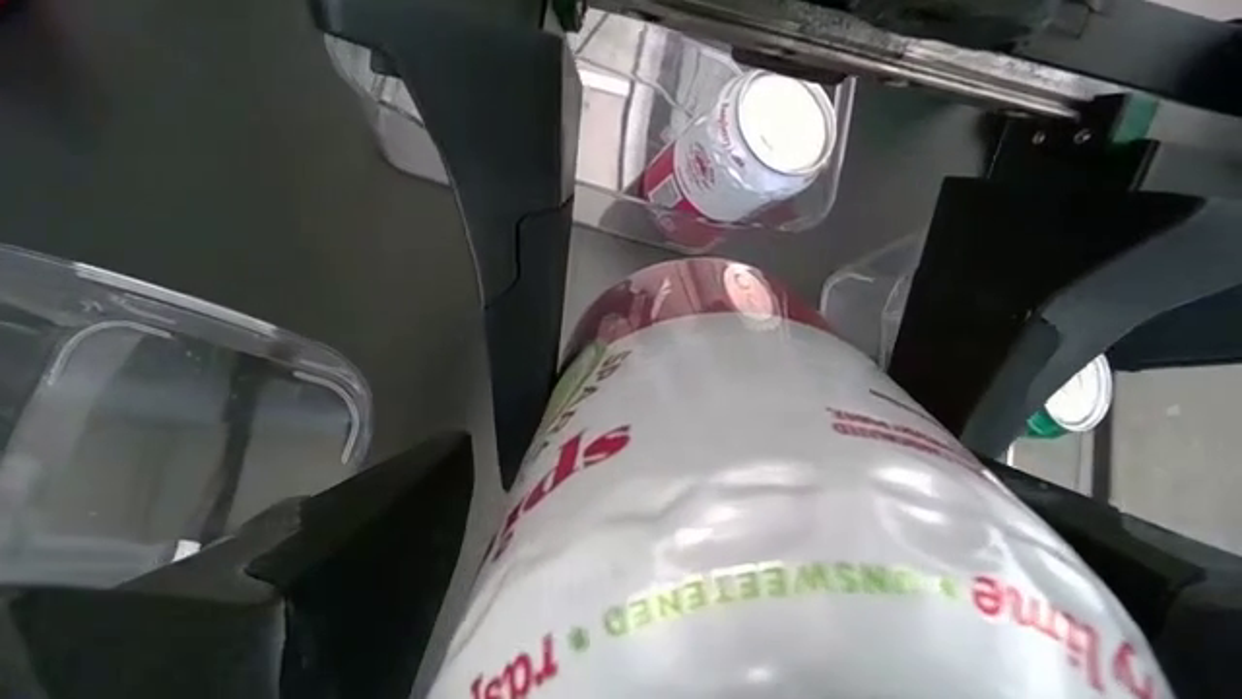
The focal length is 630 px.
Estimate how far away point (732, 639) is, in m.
0.05
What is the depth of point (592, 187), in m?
0.37
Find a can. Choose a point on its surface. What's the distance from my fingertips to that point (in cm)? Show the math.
Where the fingertips would meet: pixel (693, 458), depth ≈ 10.9 cm
Can: pixel (748, 154), depth ≈ 30.4 cm
Forward = object depth - fingertip depth = 30.4 - 10.9 = 19.5 cm
Right of the fingertips ≈ 4.5 cm
Down from the fingertips ≈ -11.4 cm
Distance = sqrt(forward^2 + right^2 + down^2) = sqrt(19.5^2 + 4.5^2 + (-11.4)^2) = 23.0 cm
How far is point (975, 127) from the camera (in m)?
0.54
